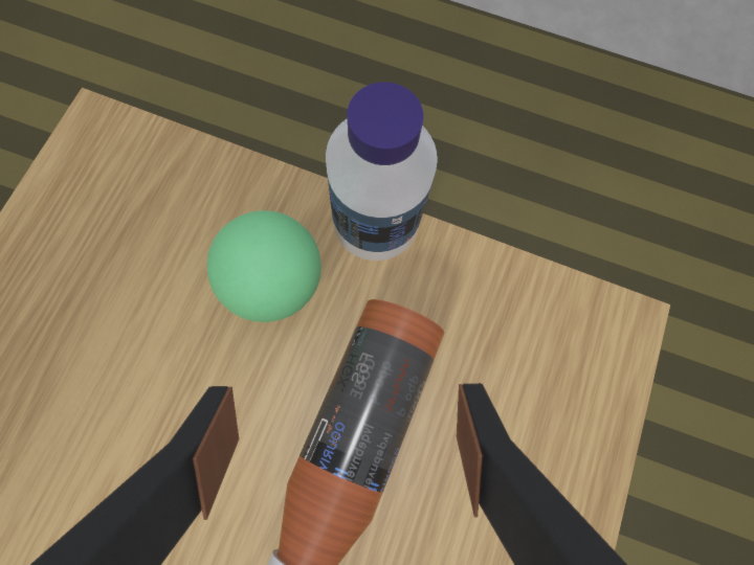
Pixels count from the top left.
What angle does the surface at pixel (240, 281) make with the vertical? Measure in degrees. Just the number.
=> 54
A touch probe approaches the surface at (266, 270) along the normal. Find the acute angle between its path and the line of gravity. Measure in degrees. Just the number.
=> 23
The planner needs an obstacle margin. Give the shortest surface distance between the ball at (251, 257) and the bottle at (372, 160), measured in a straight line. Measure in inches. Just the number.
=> 0.6
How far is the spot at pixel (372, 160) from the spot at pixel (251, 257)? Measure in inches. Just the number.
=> 2.8
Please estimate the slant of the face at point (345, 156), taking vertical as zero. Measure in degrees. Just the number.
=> 30
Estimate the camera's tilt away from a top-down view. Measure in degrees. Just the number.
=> 16
